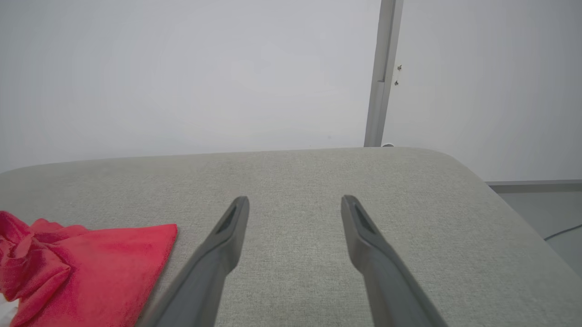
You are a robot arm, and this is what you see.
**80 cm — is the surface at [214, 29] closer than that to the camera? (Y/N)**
Y

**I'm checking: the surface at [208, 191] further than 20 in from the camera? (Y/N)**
N

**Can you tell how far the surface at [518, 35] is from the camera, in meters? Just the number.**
0.551

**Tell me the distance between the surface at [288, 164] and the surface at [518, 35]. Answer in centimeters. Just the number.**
68.9

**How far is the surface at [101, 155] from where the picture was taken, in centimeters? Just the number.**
68.7

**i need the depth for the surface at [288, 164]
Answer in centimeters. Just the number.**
41.0

